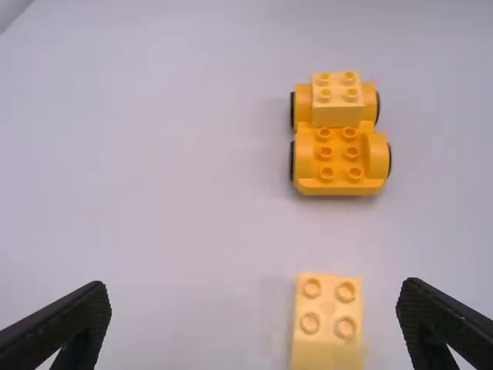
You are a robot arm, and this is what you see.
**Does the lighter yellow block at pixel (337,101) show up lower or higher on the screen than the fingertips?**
higher

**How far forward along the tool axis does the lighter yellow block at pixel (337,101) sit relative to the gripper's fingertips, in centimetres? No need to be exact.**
12 centimetres

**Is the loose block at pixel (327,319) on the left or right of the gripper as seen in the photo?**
right

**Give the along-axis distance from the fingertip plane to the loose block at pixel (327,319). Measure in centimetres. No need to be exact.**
3 centimetres

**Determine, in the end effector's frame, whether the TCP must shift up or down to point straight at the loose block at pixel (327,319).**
down

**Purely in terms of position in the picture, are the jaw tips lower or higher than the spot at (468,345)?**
higher

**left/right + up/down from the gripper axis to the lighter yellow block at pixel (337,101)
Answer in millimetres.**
right 53 millimetres, then up 38 millimetres

